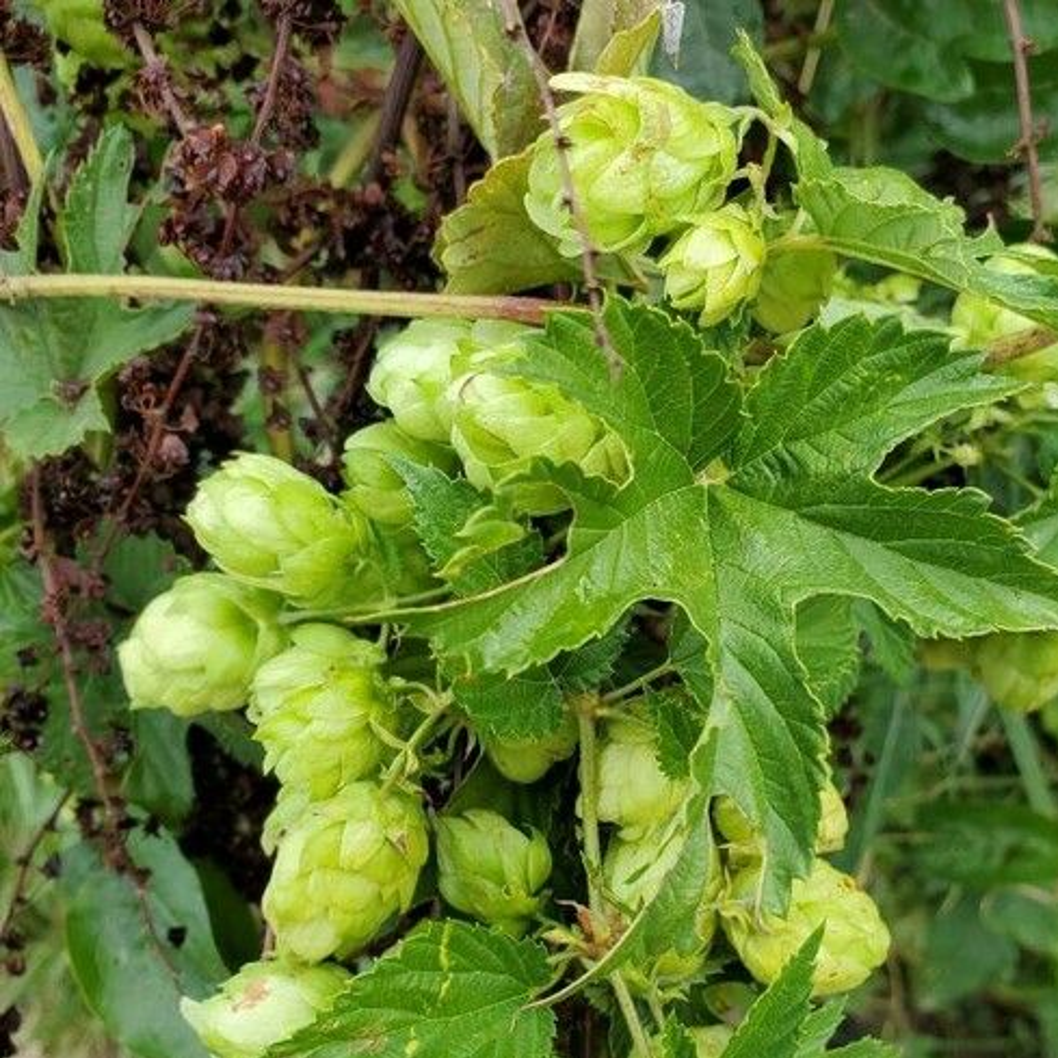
1. Can you tell if the hop leaf at (762, 531) is more than 200 millimeters away from the camera?
Yes
2. Given the green hop cone at (630, 163) and the brown vine stem at (72, 682), return the one farther from the camera.
The brown vine stem
3. Straight-line distance, the green hop cone at (630, 163) to pixel (987, 5)?
186 millimeters
4. Which object lies further away from the lens, pixel (461, 875) or pixel (987, 5)?
Pixel (987, 5)
5. How much distance separates the camera from pixel (148, 559)?
477 millimeters
6. What distance is pixel (554, 799) from the camera at?
416 millimeters
